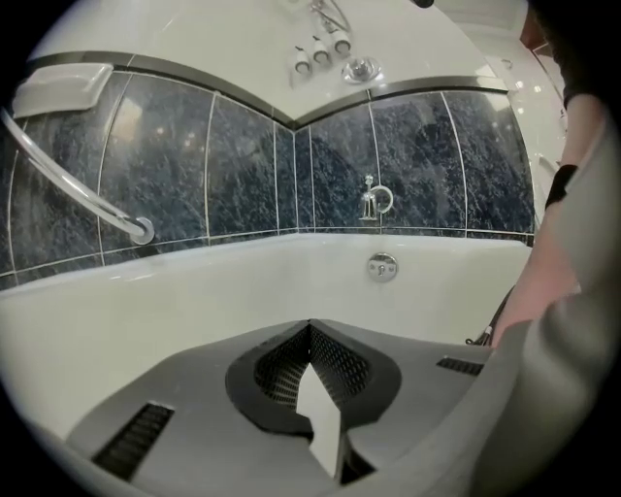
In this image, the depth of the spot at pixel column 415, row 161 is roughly three hundred one millimetres.
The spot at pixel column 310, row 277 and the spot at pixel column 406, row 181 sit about four hundred millimetres from each other.
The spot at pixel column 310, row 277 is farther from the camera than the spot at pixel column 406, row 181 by one hundred forty millimetres.
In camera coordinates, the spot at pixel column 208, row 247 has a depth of three hundred seven millimetres.
